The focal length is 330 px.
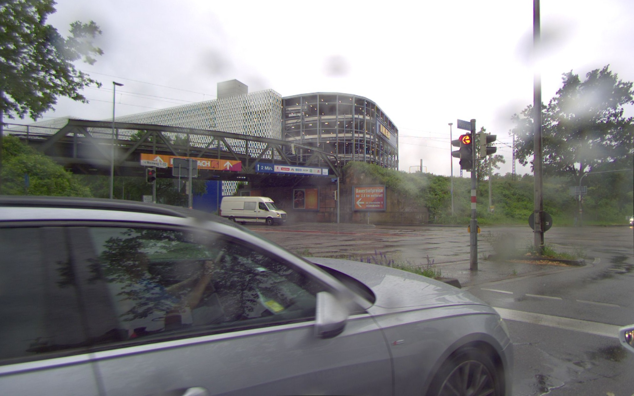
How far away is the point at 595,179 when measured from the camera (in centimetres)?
4947

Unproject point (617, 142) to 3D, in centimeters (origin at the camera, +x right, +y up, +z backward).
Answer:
(4222, 785, -4607)

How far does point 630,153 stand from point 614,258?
5401cm

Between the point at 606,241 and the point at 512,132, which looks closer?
the point at 606,241

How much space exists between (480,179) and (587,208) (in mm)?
23515

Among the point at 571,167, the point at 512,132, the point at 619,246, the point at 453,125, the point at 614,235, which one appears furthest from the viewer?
the point at 512,132

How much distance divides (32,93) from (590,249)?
19048 mm

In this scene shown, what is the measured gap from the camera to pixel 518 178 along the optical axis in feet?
188

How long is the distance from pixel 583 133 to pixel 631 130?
5.10m

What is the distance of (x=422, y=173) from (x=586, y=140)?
1106 inches

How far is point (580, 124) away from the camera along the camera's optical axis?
45.2m

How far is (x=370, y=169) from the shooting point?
124ft

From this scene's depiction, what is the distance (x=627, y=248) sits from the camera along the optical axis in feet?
37.8

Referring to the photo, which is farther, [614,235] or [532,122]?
[614,235]

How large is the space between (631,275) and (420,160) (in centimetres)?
4028

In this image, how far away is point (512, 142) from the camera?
57.9 metres

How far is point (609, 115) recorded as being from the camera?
4548 cm

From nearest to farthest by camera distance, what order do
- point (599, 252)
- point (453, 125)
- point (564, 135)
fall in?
point (453, 125), point (599, 252), point (564, 135)

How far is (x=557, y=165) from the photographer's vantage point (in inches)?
2159

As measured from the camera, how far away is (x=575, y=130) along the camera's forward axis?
154ft

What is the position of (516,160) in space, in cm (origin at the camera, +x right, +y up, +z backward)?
(3207, 625, -5276)

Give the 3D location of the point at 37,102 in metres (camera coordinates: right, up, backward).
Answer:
(-10.92, 3.64, -12.57)

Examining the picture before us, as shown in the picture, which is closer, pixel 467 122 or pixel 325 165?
pixel 467 122
